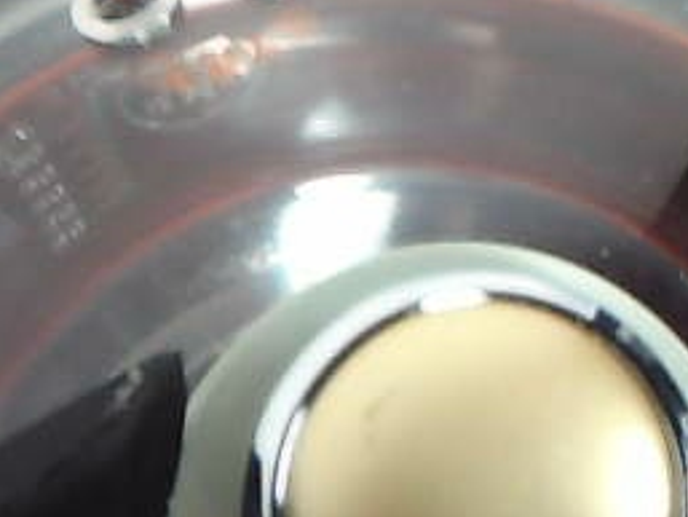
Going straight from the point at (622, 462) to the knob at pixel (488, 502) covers 14 millimeters.
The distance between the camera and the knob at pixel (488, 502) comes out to 119 millimeters.
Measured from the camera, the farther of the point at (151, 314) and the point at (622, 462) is the point at (151, 314).
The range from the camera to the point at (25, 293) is 230 millimeters.
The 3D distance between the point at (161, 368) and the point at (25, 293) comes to 104 millimeters.
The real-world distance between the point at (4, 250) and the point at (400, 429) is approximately 125 millimeters.
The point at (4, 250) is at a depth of 227 millimeters.
